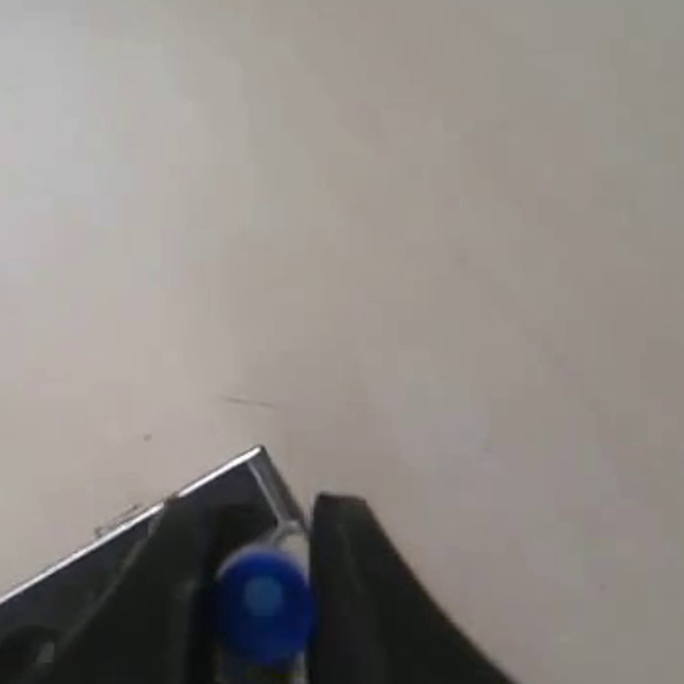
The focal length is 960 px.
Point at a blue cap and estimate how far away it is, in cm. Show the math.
Position in the image: (266, 608)
Edges: (265, 548), (265, 665)
Span in pixels = 665 - 548 = 117 px
True span ≈ 1.3 cm
Depth = focal length * true span / span in pixels = 960 * 1.3 / 117 = 10.7 cm
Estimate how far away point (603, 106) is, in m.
0.336
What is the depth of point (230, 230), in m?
0.328
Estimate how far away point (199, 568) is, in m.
0.096
